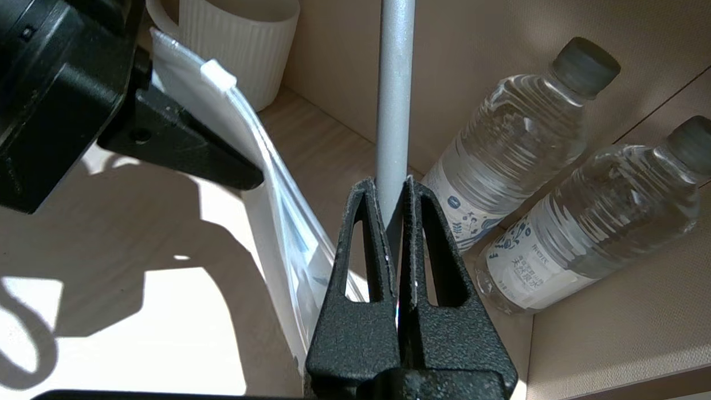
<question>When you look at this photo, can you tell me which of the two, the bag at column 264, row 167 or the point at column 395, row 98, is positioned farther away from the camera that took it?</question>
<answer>The bag.</answer>
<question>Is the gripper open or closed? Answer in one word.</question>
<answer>Closed</answer>
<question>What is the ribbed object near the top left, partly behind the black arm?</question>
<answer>It's a white mug.</answer>
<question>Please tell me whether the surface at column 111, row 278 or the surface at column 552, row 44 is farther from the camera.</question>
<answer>The surface at column 552, row 44.</answer>
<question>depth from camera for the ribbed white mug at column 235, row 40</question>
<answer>28cm.</answer>
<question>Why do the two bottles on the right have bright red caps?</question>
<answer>Their caps are actually grey.</answer>
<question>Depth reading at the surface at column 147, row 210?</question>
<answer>26cm.</answer>
